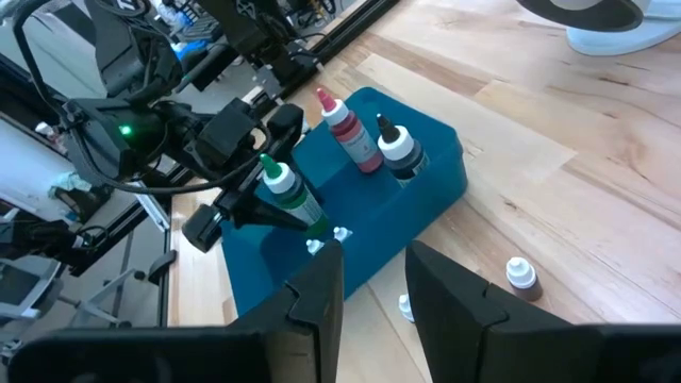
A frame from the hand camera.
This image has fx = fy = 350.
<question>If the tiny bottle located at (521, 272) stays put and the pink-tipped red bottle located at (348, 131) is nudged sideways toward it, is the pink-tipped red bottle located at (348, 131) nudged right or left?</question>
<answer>right</answer>
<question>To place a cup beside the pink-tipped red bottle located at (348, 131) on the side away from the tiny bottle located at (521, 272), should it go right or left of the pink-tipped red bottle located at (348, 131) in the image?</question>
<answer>left</answer>
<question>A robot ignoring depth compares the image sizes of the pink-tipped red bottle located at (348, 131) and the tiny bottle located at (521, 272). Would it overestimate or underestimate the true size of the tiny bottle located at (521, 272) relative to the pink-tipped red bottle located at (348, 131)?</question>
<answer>overestimate</answer>
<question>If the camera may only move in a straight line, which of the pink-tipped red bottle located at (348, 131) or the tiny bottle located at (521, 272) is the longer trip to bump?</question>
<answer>the pink-tipped red bottle</answer>
